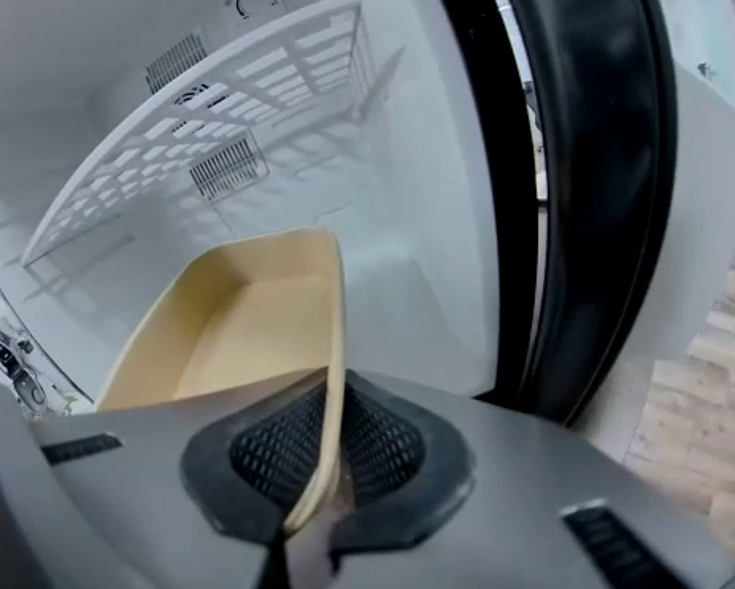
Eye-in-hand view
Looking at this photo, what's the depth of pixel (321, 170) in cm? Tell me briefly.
Looks like 25.0 cm.
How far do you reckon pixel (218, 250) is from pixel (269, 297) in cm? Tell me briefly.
~5.5 cm
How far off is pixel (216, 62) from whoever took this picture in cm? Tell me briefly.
5.9 cm or so.
